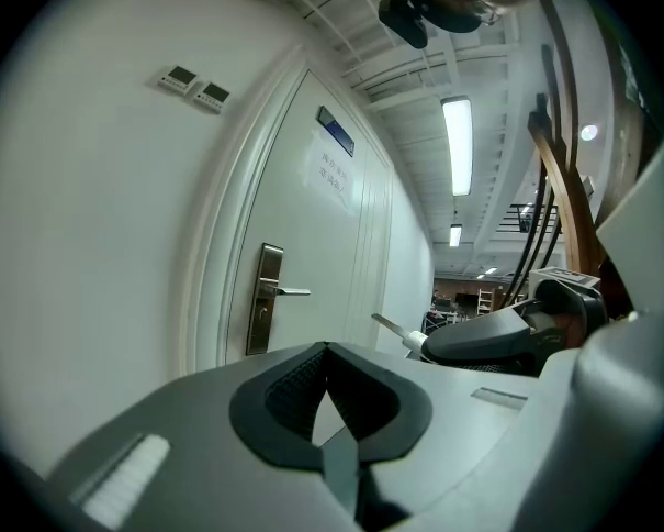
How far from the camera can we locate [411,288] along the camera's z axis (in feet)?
6.502

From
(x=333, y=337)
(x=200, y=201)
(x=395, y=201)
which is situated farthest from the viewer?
(x=395, y=201)

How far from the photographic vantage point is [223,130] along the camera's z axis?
0.979ft

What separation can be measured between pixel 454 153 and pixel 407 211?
758 millimetres

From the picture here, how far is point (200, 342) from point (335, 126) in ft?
3.119

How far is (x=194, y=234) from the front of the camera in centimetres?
29.4

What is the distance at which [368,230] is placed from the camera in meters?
0.925

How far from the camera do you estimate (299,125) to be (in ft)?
1.599

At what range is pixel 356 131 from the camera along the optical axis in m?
0.786

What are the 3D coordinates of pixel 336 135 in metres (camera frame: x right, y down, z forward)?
(0.024, -0.602, 0.649)

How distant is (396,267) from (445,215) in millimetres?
2014

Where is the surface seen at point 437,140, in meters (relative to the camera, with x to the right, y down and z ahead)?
(1.011, -1.184, 1.196)

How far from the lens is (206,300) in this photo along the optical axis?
0.319 m

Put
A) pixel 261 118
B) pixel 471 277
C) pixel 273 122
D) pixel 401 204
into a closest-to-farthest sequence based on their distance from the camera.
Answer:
pixel 261 118, pixel 273 122, pixel 401 204, pixel 471 277

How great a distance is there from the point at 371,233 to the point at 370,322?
56.4 cm

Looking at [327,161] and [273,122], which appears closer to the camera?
[273,122]

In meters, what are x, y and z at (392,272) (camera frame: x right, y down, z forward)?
(0.500, 0.051, 1.335)

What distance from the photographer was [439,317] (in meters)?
3.156

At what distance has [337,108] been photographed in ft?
2.119

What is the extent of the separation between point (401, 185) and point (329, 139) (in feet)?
3.645

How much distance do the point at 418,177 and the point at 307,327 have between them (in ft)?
7.067

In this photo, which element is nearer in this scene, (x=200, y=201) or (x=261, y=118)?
(x=200, y=201)
